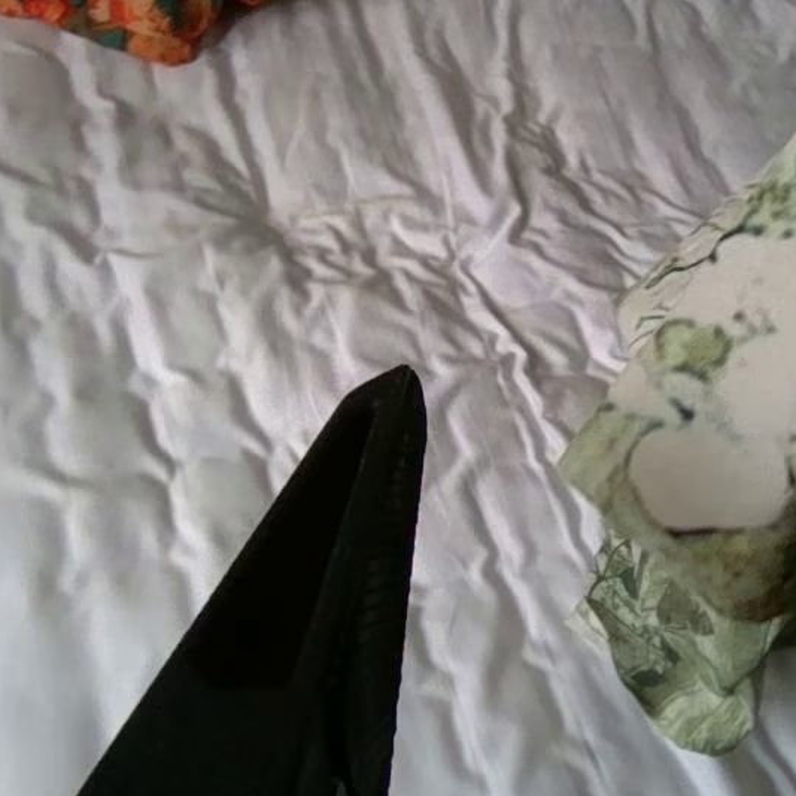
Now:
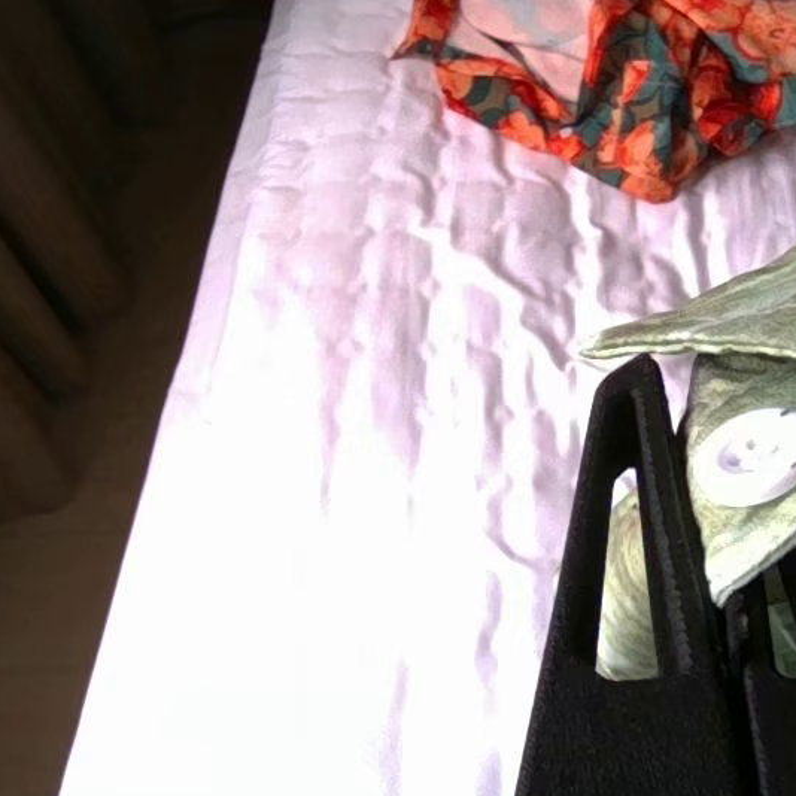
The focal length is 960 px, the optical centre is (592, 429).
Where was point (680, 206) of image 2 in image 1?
[204, 66]
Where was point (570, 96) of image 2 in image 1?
out of view
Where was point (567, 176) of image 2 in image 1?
[58, 43]
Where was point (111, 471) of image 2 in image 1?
out of view
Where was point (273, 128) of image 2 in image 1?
out of view
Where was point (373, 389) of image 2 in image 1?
out of view
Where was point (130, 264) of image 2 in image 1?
out of view
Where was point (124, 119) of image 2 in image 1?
out of view
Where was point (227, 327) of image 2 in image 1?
out of view
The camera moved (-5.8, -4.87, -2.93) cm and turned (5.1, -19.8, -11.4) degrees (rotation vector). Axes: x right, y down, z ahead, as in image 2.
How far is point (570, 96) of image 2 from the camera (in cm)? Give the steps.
Match in image 1: out of view, so can't triangulate
Estimated depth ≈ 92.2 cm
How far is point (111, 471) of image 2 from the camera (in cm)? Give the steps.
Match in image 1: out of view, so can't triangulate
Estimated depth ≈ 144.8 cm
